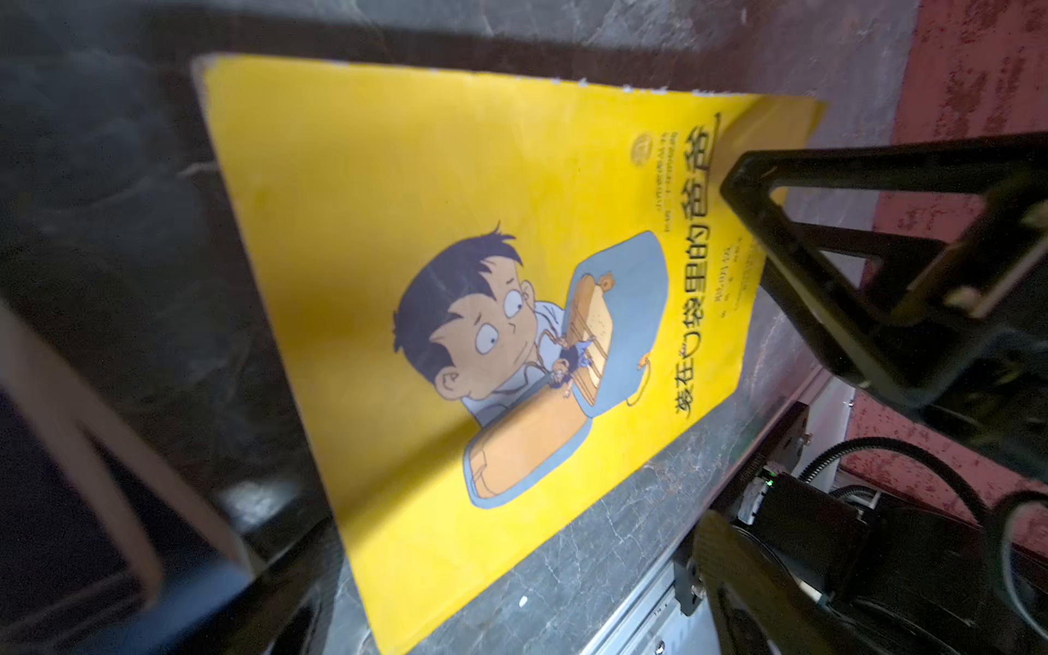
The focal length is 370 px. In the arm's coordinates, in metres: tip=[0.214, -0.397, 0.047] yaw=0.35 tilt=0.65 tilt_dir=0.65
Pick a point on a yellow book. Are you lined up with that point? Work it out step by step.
Yellow book: at (507, 262)
Spot straight below the gripper: (457, 470)
Offset right in the picture ≈ 0.016 m
Offset up in the picture ≈ 0.062 m
Picture right, in the arm's axes = (cos(yaw), sin(yaw)) = (cos(0.35), sin(0.35)) = (0.939, 0.343)
Picture up, in the arm's axes = (-sin(yaw), cos(yaw)) = (-0.343, 0.939)
Move = offset right · picture right + offset up · picture up = 0.016 · (0.939, 0.343) + 0.062 · (-0.343, 0.939) = (-0.006, 0.064) m
New position = tip + move = (0.214, -0.397) + (-0.006, 0.064) = (0.208, -0.333) m
Distance to move = √((-0.006)² + 0.064²) = 0.064 m
Lined up (within 0.02 m)? 0.064 ≥ 0.02, so no
